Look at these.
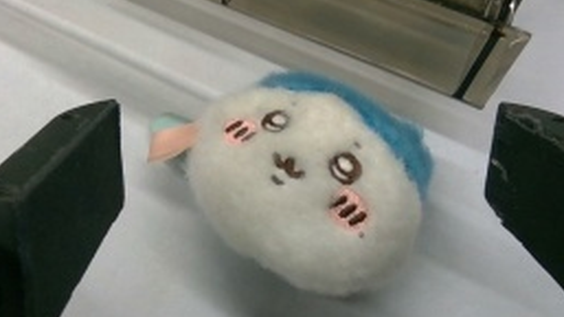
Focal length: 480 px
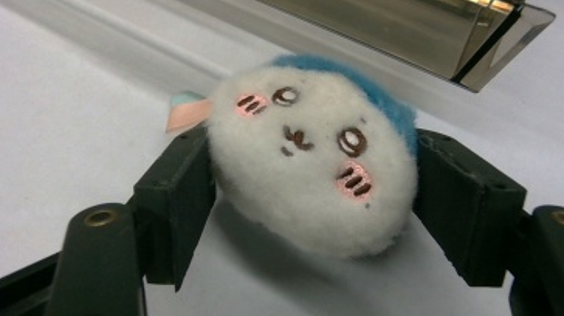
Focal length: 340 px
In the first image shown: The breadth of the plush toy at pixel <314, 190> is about 59 mm.
